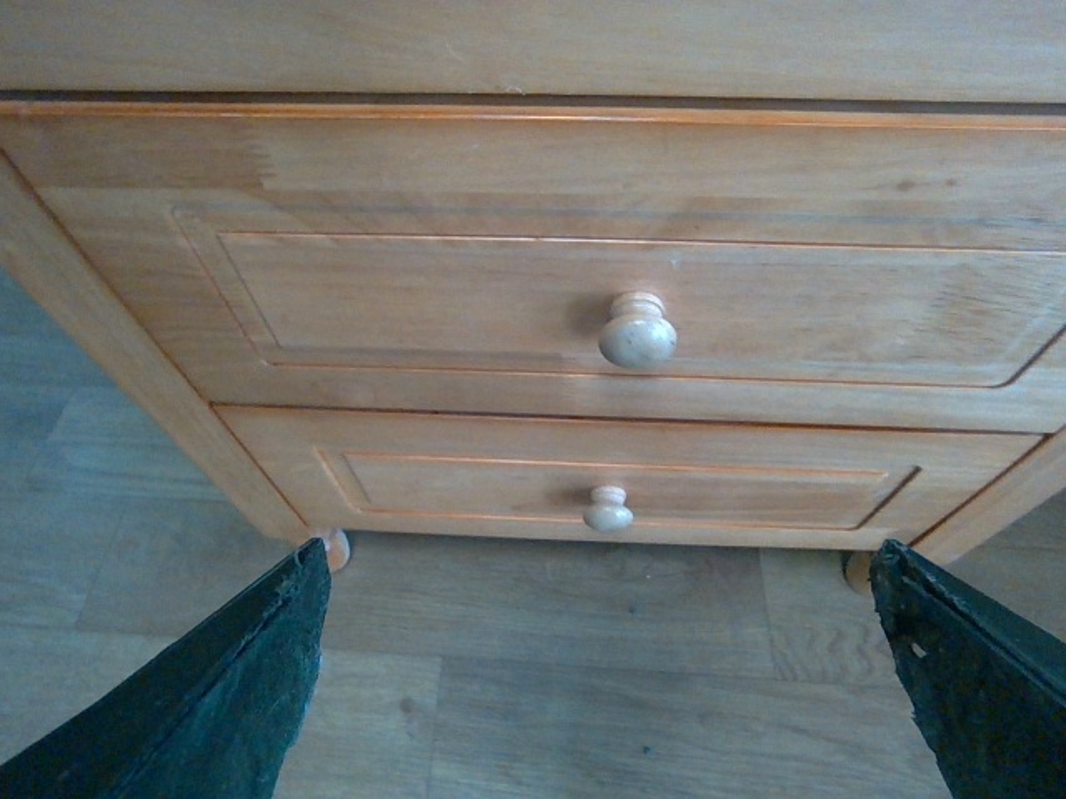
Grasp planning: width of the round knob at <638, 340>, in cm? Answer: around 2.2 centimetres
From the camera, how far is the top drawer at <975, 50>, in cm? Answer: around 14.9 centimetres
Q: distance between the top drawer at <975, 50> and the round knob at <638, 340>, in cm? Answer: around 10.8 centimetres
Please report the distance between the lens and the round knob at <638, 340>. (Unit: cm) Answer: around 20.9 centimetres
